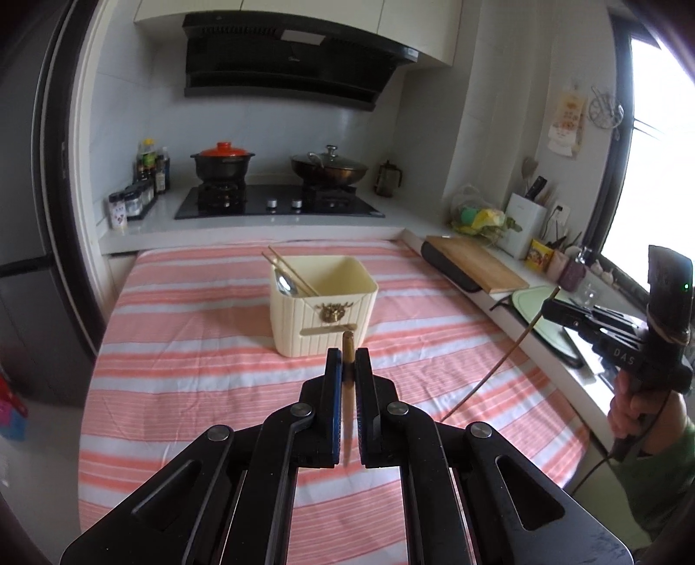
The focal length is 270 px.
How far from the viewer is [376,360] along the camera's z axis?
1.523ft

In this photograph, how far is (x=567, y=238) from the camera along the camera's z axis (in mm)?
792

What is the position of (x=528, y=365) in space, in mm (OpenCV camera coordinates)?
(423, 179, 494)

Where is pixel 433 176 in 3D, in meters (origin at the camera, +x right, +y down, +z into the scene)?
(0.391, -0.490, 1.070)

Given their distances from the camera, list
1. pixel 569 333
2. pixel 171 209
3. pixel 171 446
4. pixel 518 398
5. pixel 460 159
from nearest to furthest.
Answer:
pixel 171 446
pixel 518 398
pixel 569 333
pixel 171 209
pixel 460 159

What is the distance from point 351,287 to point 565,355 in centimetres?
50.9

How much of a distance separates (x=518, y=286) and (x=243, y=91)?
4.135ft

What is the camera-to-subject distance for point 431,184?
42.89 inches

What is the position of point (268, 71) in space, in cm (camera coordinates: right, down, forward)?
(-31.2, -87.9, 79.9)

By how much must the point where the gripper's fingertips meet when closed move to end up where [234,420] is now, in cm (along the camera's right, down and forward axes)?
(-15.2, 14.8, 18.5)

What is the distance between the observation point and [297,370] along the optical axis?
0.413m

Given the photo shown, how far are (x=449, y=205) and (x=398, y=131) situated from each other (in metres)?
0.530

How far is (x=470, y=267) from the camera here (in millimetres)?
700

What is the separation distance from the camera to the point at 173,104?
800 mm

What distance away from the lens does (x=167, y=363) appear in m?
0.355

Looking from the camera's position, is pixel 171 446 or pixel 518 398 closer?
pixel 171 446

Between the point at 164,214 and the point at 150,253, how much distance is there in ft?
0.609

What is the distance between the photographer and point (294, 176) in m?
1.239

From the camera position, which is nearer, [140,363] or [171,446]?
[171,446]

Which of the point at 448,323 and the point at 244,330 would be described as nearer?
the point at 244,330

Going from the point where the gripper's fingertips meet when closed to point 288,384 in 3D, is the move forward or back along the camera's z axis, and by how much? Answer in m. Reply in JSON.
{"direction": "forward", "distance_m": 0.257}

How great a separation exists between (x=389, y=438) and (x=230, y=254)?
2.310 feet

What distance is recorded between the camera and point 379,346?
49.4cm

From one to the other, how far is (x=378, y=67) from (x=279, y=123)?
1.741ft

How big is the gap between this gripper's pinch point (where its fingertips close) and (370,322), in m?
0.419

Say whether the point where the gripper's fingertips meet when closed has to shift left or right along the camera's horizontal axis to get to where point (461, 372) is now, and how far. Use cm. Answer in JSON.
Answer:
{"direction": "right", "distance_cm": 22.2}

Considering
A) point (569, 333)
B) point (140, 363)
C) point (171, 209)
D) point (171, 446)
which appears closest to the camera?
point (171, 446)
